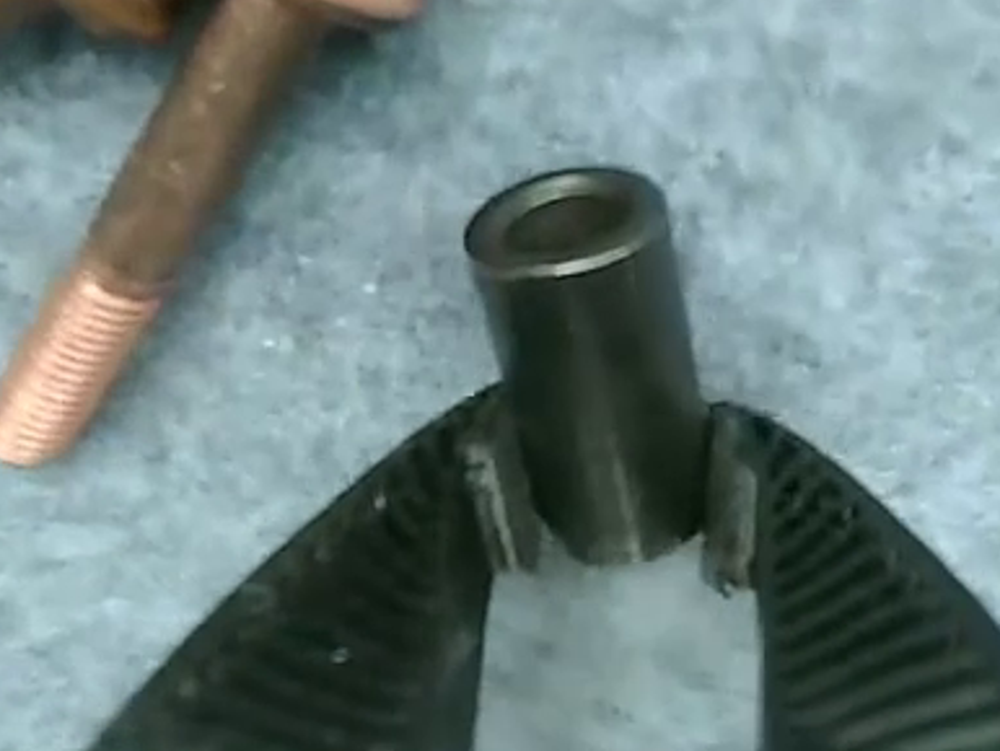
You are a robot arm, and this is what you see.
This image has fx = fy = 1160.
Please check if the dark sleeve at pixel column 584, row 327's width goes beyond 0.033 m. No
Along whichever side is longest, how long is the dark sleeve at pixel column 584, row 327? 0.038 m
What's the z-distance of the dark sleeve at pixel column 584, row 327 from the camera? 0.100 m
